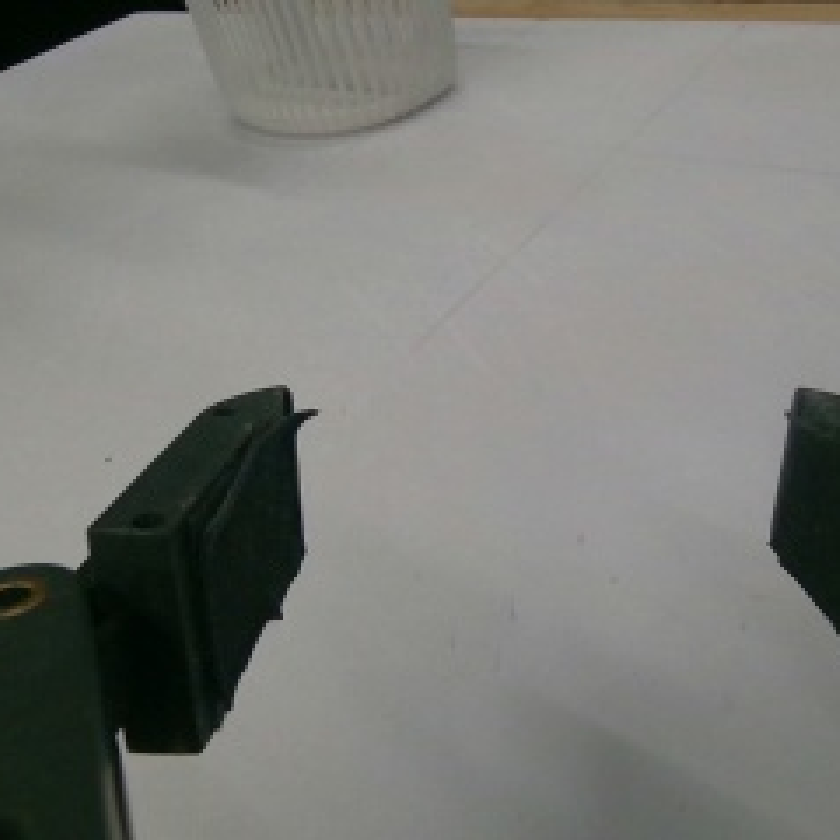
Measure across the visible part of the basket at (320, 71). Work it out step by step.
Physical size ≈ 11.6 cm
Opposite edges: (211, 68), (456, 68)
Apparent size = 456 - 211 = 245 px
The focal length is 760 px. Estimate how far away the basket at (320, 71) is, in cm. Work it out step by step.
Depth = focal length × physical size / apparent size = 760 × 11.6 / 245 = 36.0 cm
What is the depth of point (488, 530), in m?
0.17
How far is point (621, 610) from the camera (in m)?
0.15
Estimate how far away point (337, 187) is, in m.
0.31
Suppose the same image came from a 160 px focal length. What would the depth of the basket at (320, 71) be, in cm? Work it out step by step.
Depth = focal length × physical size / apparent size = 160 × 11.6 / 245 = 7.6 cm
